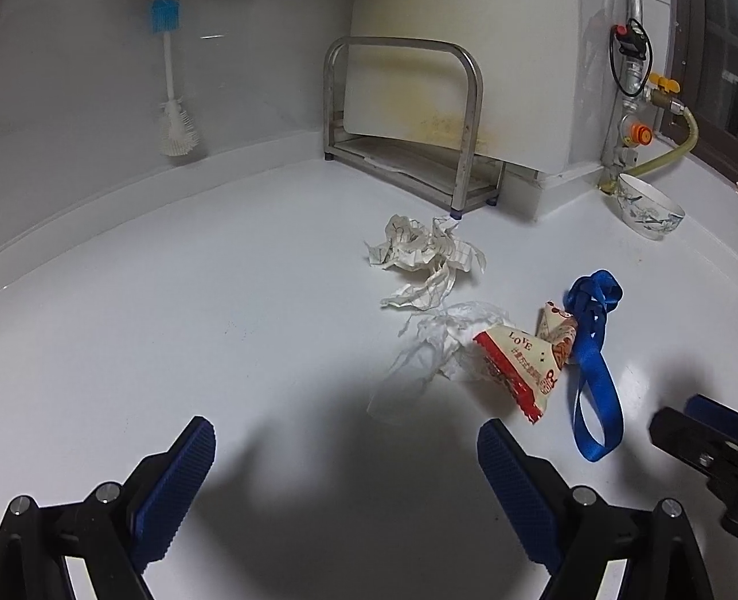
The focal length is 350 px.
**Point column 301, row 413 is how far from the camera, in cm? Format: JSON**
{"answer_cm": 16.7}

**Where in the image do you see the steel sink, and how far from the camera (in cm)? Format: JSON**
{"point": null, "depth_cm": null}

**Is point column 399, row 576 less than 20 centimeters out from the lens? Format: JSON**
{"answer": true}

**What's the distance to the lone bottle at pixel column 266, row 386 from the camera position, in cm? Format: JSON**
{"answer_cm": null}

